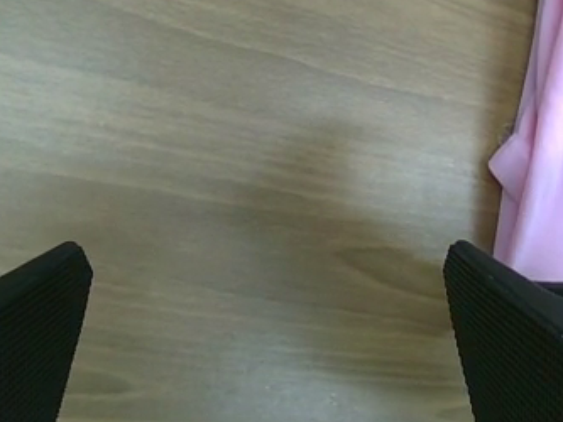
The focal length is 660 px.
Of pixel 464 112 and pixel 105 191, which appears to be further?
pixel 464 112

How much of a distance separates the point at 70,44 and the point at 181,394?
0.496 feet

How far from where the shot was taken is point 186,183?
0.278 metres

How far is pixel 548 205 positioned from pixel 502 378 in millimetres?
214

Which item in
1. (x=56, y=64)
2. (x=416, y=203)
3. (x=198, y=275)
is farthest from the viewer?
(x=416, y=203)

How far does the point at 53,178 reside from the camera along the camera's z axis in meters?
0.261

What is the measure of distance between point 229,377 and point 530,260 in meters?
0.149

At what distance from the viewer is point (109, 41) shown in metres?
0.263

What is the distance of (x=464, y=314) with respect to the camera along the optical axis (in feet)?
0.448

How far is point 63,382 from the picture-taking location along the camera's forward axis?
0.136m

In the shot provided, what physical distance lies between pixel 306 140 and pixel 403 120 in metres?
0.049

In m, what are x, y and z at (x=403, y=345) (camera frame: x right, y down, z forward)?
(0.058, 0.063, 0.315)

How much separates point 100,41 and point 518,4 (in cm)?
20.3

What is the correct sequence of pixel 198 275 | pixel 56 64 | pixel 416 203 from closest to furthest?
pixel 56 64 → pixel 198 275 → pixel 416 203

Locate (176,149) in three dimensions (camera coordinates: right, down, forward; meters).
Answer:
(-0.044, -0.026, 0.275)

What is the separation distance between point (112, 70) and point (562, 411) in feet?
0.728

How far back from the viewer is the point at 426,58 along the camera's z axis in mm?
308

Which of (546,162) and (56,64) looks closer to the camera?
(56,64)

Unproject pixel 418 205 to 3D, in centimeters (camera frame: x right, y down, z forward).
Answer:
(6.5, -0.3, 31.2)

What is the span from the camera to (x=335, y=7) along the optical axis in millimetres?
292

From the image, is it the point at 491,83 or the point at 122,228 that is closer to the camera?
the point at 122,228

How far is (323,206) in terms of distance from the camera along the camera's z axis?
11.70 inches

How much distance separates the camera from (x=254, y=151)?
286 millimetres
